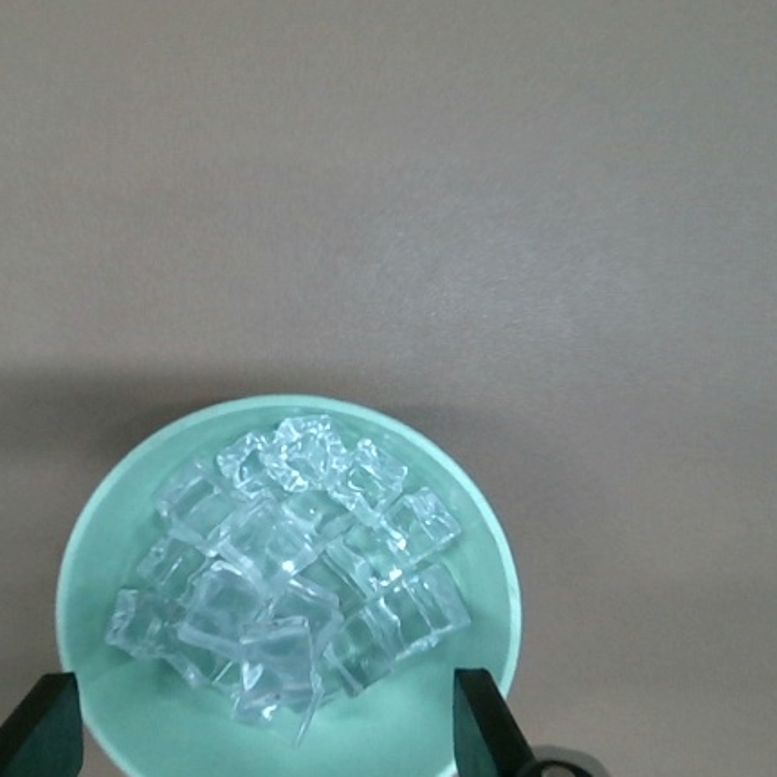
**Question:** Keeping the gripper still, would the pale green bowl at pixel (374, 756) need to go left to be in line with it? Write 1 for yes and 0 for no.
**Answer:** 1

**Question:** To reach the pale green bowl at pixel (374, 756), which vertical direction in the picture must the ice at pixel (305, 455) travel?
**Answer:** down

